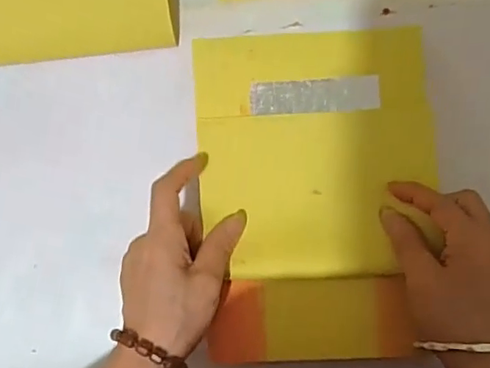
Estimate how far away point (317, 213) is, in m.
0.37
